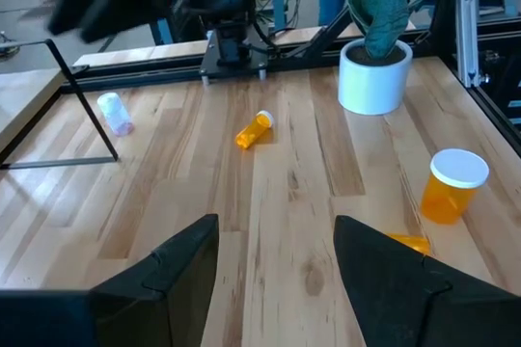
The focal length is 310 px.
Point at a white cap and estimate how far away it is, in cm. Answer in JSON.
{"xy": [458, 167], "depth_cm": 28.6}
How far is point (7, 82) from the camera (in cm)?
35.5
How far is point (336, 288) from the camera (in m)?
0.292
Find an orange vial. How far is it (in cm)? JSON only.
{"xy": [261, 123], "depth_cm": 45.5}
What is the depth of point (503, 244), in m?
0.298
